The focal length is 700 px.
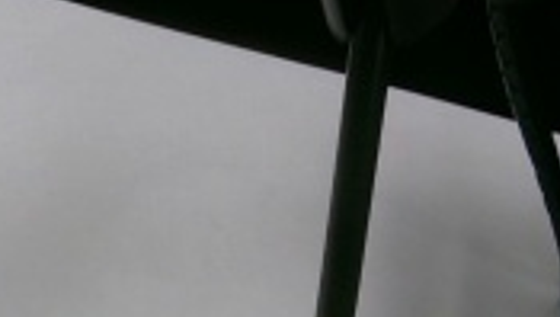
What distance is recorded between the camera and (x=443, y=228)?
394 millimetres

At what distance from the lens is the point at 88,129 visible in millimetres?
411

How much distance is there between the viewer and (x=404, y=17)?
0.409 ft

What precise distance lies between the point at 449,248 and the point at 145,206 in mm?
161

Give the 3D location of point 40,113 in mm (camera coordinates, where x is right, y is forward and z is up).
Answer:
(-148, 418, 28)

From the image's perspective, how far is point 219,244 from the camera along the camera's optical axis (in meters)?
0.34

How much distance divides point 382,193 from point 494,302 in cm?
9.5

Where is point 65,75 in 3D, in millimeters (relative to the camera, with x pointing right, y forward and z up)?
(-148, 472, 58)

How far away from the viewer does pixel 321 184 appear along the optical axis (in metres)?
0.41

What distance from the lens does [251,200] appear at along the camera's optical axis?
38.2 cm

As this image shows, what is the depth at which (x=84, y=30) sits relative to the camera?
54.5cm

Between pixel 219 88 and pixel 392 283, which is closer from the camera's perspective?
pixel 392 283

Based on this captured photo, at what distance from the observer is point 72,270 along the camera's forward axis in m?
0.30

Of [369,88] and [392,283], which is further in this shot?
[392,283]

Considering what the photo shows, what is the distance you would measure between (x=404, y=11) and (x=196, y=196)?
262mm

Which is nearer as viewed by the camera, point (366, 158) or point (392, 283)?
point (366, 158)

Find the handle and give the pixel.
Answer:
(337, 248)

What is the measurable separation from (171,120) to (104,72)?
79 millimetres
